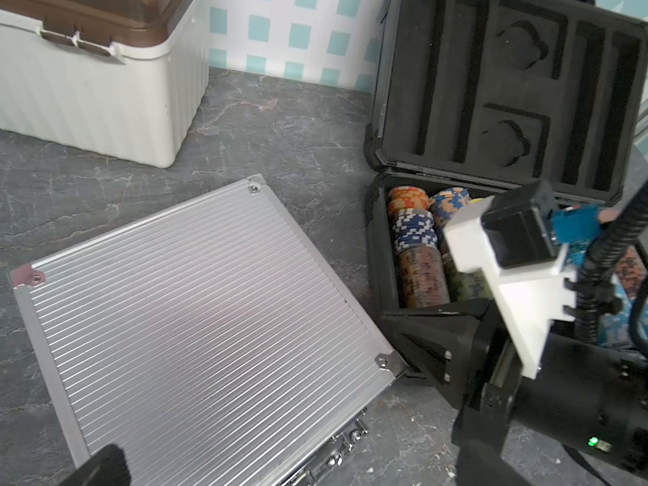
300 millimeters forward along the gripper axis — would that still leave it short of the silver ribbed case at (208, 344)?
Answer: No
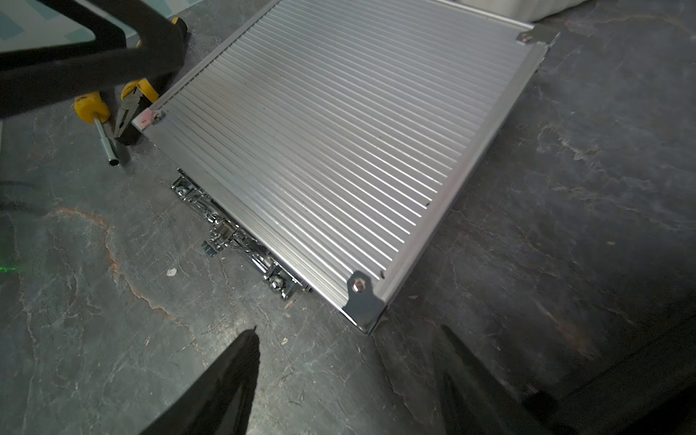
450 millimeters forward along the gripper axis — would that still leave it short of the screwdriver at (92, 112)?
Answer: No
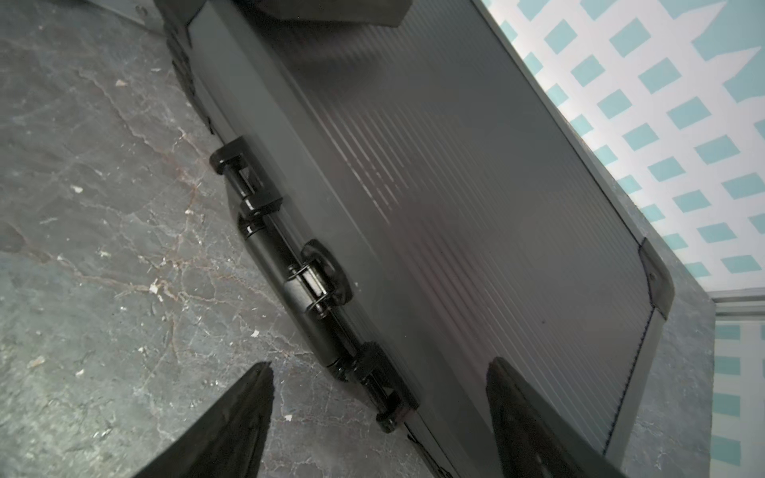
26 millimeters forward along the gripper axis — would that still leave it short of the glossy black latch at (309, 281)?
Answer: Yes
